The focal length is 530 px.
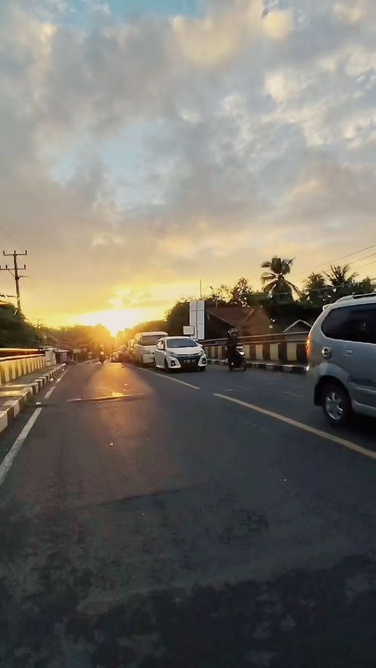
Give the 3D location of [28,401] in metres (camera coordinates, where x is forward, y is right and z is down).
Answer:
(14.05, -4.20, 1.77)

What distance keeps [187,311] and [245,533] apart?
59669 millimetres

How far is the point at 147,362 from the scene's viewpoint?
2955 cm

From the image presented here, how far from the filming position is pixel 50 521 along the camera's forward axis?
14.7 feet

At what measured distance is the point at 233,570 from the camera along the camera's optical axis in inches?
136

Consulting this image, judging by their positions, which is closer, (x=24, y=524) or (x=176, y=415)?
(x=24, y=524)

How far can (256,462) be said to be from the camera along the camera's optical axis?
6008mm

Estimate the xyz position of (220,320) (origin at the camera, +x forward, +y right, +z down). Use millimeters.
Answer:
(56125, 3461, -1427)

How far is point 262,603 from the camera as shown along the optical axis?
303 centimetres

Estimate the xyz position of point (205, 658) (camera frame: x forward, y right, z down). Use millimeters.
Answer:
(2568, 86, 1567)

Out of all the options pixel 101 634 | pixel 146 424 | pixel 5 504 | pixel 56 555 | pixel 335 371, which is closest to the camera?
pixel 101 634

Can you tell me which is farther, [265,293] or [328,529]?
[265,293]

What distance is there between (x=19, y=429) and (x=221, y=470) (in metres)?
4.92

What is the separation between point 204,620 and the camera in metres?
2.89

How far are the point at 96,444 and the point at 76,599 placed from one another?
4310 millimetres

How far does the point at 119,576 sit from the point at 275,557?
1048 millimetres

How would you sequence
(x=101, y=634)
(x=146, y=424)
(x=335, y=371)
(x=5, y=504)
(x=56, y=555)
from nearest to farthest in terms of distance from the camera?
1. (x=101, y=634)
2. (x=56, y=555)
3. (x=5, y=504)
4. (x=335, y=371)
5. (x=146, y=424)

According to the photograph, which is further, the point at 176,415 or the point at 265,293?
the point at 265,293

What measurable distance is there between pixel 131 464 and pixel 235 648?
3.67 m

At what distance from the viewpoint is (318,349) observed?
790 cm

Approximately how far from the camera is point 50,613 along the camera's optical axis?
3.04m

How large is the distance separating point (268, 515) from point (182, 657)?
1900 millimetres

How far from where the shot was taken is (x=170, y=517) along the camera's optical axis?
4.43 m
